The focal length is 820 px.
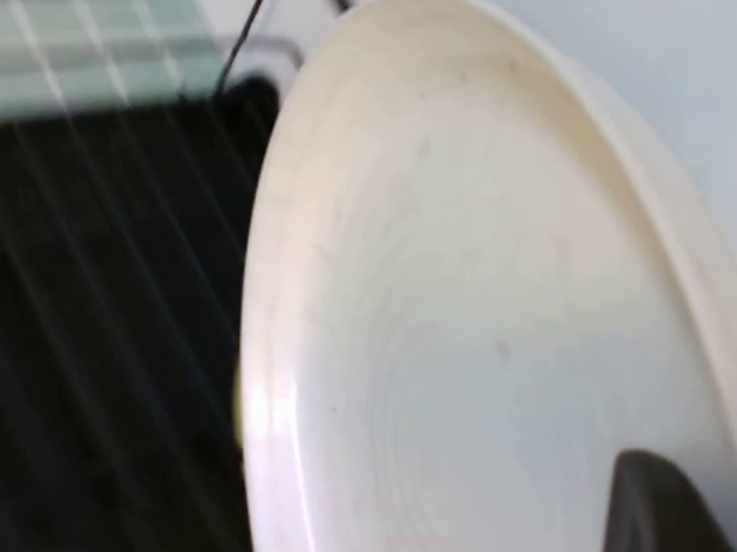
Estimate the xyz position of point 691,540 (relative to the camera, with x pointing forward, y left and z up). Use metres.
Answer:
(0.088, -0.034, -0.028)

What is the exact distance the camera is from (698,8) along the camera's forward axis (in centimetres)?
30.2

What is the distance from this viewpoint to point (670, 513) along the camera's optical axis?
3.68 inches

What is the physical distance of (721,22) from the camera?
29.5 centimetres

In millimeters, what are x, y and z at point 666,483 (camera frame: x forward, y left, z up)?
(101, -36, -25)

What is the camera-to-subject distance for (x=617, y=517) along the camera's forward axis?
109 millimetres

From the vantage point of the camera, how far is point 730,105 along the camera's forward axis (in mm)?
296

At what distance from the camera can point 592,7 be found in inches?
13.25

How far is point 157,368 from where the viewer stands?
16.19 inches

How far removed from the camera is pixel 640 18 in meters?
0.32

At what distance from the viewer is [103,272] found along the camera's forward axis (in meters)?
0.42

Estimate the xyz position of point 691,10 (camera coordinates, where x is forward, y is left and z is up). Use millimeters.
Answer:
(304, -117, 97)
